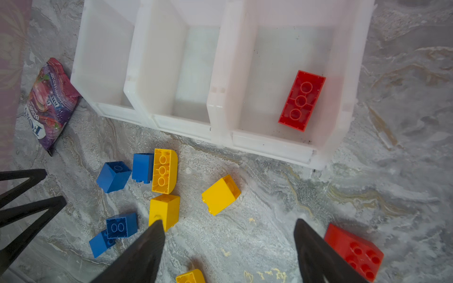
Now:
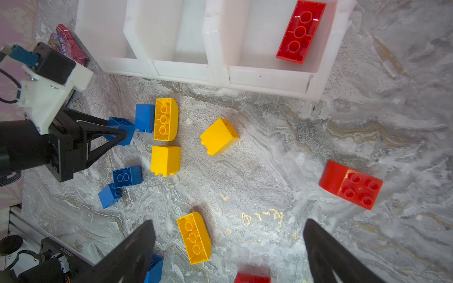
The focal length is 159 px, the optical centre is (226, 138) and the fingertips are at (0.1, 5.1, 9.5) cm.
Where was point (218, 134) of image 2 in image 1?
[220, 195]
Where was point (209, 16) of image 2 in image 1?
[215, 91]
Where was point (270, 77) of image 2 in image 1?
[273, 146]
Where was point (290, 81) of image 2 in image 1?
[293, 152]
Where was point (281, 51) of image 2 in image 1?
[283, 118]
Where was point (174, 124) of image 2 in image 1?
[173, 176]
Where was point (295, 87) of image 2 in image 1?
[297, 157]
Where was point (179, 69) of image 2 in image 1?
[181, 125]
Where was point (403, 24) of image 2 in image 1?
[396, 99]
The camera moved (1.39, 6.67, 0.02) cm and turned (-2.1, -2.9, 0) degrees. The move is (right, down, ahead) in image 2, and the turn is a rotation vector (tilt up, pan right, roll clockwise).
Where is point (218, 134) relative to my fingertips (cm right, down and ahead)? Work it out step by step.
In image 1: (220, 195)
Lens distortion: small, but non-square pixels can throw off triangulation
Estimated depth ≈ 21.3 cm
Right of the camera = (x - centre x) * depth / focal length = (218 - 226) * 21.3 / 159 = -1.1 cm
Down from the camera = (y - centre y) * depth / focal length = (134 - 138) * 21.3 / 159 = -0.5 cm
Offset = (right, down, depth) - fingertips = (-1.1, -0.5, 21.3) - (0.1, 5.1, 9.5) = (-1.2, -5.6, 11.8) cm
Between the fingers? no
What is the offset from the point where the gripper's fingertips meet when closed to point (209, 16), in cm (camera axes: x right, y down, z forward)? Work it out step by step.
In image 1: (215, 91)
Lens distortion: small, but non-square pixels can throw off triangulation
Estimated depth ≈ 16.3 cm
Right of the camera ≈ -1.7 cm
Down from the camera ≈ -11.7 cm
Offset = (right, down, depth) - fingertips = (-1.7, -11.7, 16.3) - (0.1, 5.1, 9.5) = (-1.8, -16.8, 6.8) cm
Between the fingers? no
